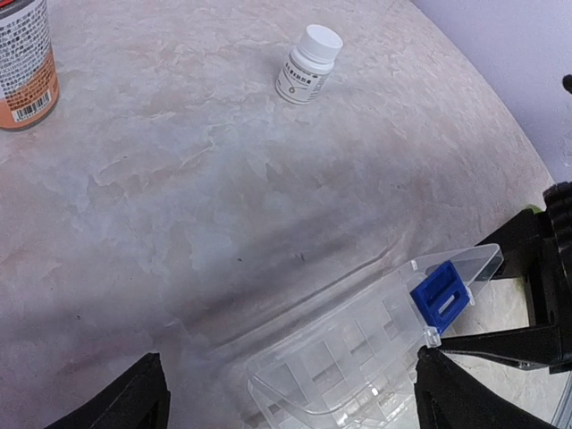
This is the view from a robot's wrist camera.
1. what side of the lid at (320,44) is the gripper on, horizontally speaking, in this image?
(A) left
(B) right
A
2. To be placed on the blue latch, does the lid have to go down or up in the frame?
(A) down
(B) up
A
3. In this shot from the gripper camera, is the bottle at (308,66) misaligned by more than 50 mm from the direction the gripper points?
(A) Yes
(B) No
A
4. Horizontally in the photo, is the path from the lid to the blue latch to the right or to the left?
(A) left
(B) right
B
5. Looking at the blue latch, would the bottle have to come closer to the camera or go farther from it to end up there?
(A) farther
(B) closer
B
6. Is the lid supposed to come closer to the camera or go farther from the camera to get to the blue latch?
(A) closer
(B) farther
A
